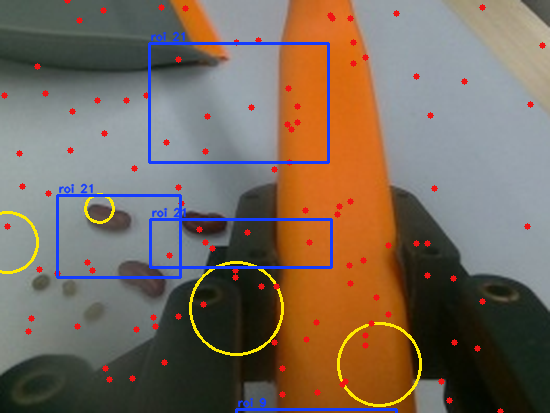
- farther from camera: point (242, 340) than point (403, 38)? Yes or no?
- no
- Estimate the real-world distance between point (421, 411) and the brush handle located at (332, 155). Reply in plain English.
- About 9.8 centimetres.
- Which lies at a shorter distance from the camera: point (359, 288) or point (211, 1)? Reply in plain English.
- Point (359, 288).
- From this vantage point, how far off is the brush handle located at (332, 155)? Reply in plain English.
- Its depth is about 8.3 centimetres.
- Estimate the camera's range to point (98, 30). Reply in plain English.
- About 20.6 centimetres from the camera.
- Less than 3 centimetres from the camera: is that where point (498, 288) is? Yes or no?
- no
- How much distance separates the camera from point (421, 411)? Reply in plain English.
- 13.9 centimetres or so.
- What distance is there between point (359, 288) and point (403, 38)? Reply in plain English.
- ~20.7 centimetres
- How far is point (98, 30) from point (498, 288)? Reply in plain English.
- roughly 20.1 centimetres
